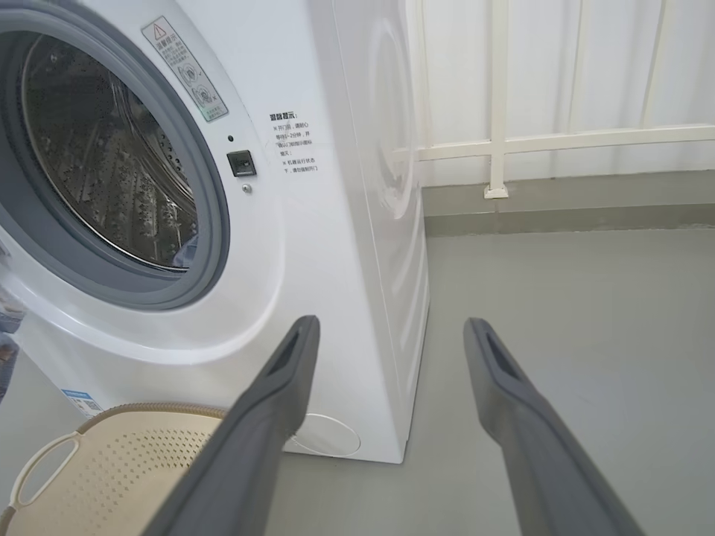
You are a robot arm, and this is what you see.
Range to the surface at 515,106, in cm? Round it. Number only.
99
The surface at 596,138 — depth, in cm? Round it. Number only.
93
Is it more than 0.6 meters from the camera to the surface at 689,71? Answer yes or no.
Yes.
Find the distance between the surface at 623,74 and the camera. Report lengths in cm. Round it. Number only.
89
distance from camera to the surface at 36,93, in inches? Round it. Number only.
18
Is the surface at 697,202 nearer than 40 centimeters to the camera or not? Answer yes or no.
No.
